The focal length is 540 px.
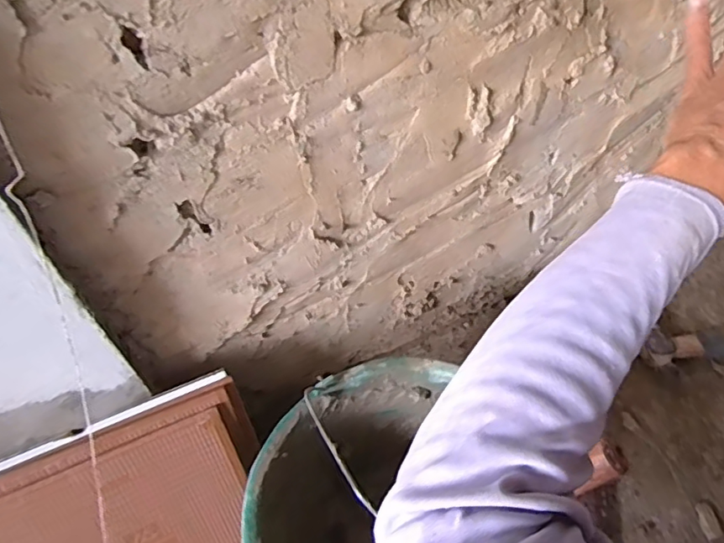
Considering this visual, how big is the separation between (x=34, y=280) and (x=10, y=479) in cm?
21.4

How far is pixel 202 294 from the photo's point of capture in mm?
486

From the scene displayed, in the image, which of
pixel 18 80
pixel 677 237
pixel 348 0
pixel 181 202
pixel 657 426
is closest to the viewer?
pixel 677 237

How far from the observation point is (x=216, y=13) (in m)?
0.326

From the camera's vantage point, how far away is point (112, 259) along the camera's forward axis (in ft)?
1.379

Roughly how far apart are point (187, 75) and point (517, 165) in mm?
330

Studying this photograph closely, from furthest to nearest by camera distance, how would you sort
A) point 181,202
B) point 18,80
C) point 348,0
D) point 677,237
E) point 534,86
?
1. point 534,86
2. point 181,202
3. point 348,0
4. point 18,80
5. point 677,237

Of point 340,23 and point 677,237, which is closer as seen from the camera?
point 677,237

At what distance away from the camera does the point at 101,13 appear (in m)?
0.306

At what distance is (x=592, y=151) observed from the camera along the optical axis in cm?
58.8

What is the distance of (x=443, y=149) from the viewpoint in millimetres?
477

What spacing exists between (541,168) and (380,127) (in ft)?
0.724

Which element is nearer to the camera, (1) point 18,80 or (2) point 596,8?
(1) point 18,80

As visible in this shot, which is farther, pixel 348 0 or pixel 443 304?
pixel 443 304

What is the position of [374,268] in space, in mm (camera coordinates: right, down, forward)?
(14, -3, 567)

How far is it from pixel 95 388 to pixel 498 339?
0.345 metres

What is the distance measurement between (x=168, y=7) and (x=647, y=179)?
0.281 m

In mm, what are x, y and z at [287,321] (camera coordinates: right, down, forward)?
(-76, 53, 585)

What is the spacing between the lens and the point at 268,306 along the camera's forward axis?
1.767ft

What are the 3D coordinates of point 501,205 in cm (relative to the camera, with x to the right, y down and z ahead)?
(15.3, -7.3, 58.5)

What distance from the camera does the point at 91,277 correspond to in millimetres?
421

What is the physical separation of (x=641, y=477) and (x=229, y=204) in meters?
0.561

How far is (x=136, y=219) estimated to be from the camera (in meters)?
0.405
